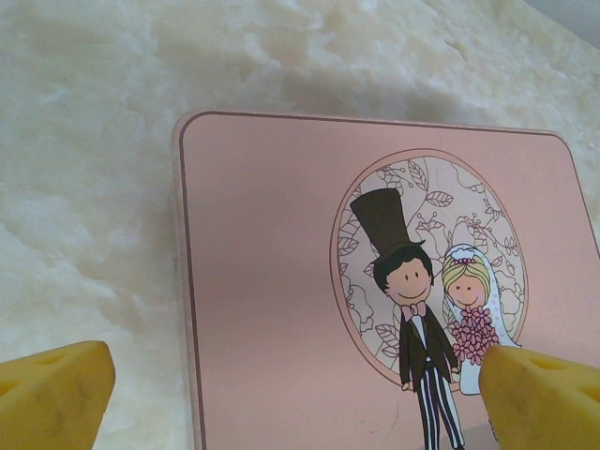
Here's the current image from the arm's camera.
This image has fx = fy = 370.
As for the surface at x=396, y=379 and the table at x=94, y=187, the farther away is the table at x=94, y=187.
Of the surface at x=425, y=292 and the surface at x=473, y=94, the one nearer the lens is the surface at x=425, y=292.
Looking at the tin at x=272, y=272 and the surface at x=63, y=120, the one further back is the surface at x=63, y=120.
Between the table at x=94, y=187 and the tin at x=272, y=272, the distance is 13 centimetres.
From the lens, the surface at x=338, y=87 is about 29 centimetres away.
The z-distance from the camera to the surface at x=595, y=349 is 20 centimetres.
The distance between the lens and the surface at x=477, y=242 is 19 centimetres.
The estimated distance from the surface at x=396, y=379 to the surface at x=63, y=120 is 23 centimetres.
